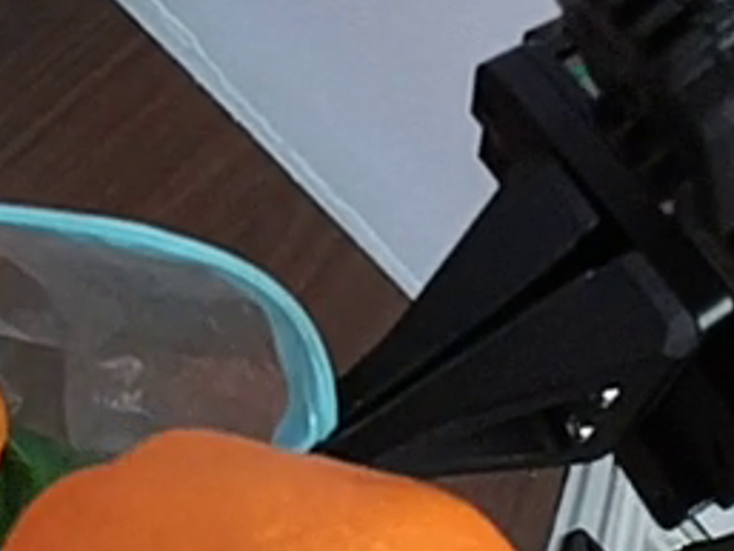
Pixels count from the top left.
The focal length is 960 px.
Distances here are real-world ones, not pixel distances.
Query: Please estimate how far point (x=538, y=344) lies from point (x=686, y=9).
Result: 7.8 cm
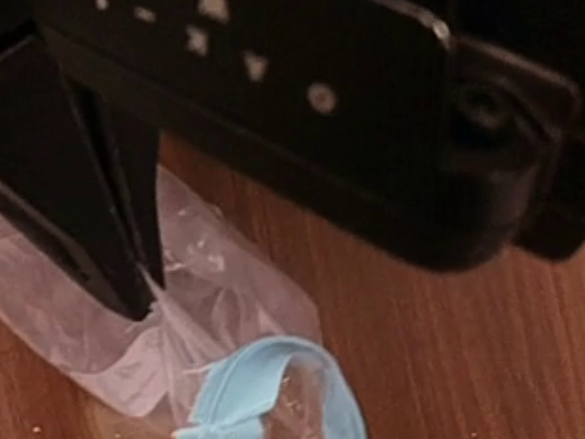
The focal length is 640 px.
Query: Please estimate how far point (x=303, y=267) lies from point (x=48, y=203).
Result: 26.8 cm
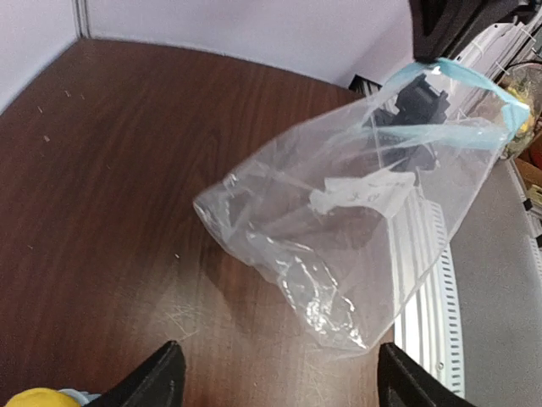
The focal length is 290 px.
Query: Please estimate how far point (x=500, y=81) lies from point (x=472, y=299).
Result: 53.3 cm
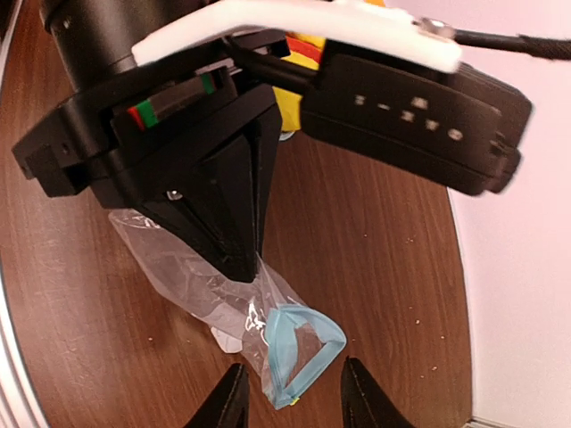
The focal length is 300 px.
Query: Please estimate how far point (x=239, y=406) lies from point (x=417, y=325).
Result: 44.7 cm
